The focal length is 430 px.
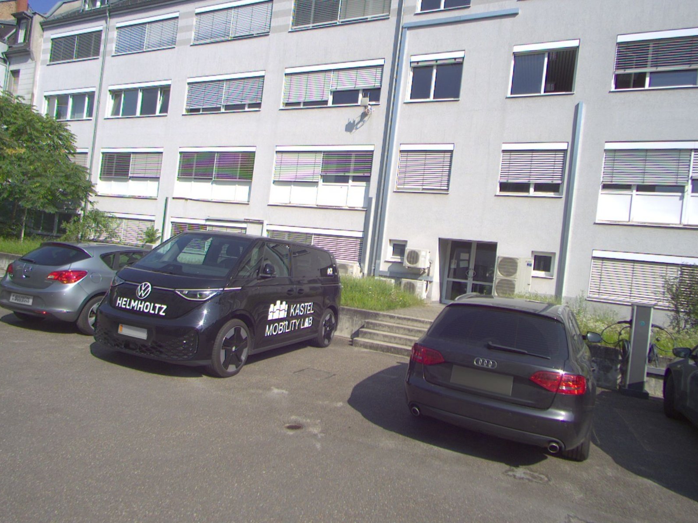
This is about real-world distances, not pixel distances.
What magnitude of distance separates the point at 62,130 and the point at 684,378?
24.2 m

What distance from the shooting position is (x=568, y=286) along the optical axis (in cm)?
1282

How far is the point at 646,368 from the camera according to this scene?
6.98 meters

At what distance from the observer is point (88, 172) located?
2194cm

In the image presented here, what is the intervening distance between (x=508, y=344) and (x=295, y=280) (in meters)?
3.85

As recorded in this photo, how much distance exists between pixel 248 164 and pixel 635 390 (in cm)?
1958

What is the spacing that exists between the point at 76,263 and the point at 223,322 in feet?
10.4

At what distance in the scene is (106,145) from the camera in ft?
70.9

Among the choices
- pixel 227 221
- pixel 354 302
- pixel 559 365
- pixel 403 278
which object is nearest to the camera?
pixel 559 365

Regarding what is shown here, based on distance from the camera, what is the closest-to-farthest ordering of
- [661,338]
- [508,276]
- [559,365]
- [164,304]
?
[559,365], [164,304], [661,338], [508,276]

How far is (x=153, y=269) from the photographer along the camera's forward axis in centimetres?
576

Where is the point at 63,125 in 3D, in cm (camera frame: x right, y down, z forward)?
(-1303, -596, 1974)

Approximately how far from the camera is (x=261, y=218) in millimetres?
17470

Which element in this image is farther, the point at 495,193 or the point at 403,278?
the point at 403,278

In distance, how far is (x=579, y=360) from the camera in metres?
3.74

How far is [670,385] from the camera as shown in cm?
594

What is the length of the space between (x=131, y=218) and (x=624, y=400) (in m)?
20.7

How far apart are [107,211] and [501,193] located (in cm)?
1828

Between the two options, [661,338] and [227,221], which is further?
[227,221]

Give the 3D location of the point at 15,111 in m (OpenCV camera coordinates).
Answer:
(-14.76, -6.38, 19.17)

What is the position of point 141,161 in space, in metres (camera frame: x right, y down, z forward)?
(-9.93, -4.60, 20.66)

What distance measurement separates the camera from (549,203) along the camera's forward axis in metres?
13.2

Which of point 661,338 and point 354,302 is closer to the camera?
point 661,338
